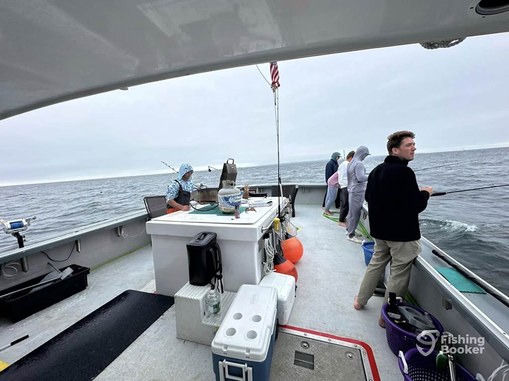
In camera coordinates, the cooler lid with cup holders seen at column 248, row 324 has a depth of 148 centimeters.
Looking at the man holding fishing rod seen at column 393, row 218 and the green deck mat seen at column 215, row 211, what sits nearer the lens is the man holding fishing rod.
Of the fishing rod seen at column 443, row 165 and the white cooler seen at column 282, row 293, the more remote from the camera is the fishing rod.
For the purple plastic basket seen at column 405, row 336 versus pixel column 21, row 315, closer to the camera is the purple plastic basket seen at column 405, row 336.
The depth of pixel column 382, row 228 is 188 centimeters.
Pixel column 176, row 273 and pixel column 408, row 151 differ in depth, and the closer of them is pixel column 408, row 151.
